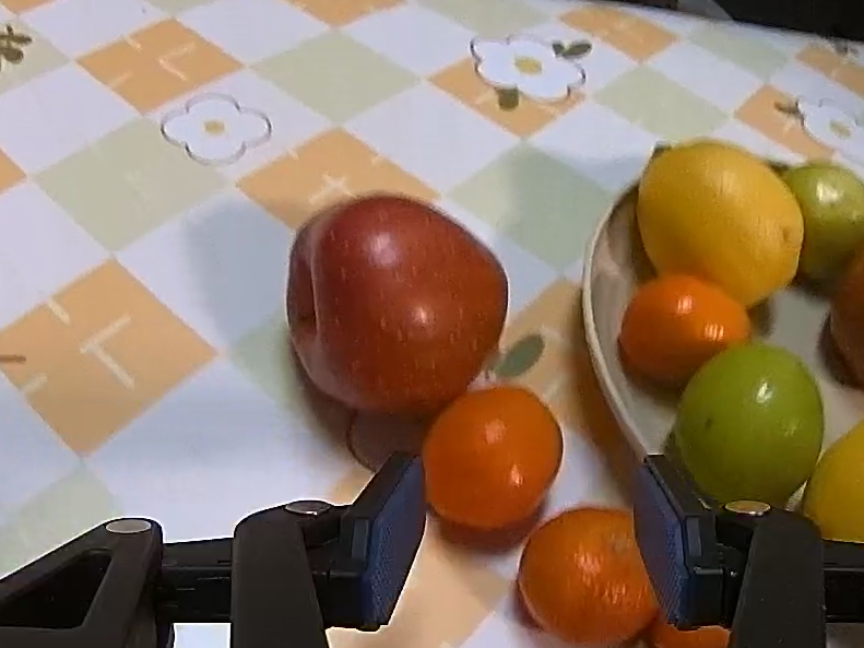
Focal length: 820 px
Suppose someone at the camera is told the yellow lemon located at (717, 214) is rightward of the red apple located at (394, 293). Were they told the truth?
yes
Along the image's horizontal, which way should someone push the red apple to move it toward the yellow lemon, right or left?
right
